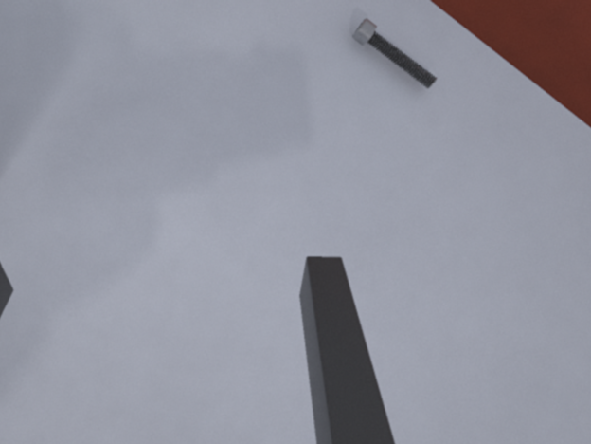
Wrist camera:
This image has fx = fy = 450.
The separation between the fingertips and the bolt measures fifteen centimetres.
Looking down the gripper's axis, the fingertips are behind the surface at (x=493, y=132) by eleven centimetres.
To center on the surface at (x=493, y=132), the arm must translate right.
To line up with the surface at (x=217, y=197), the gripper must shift right.
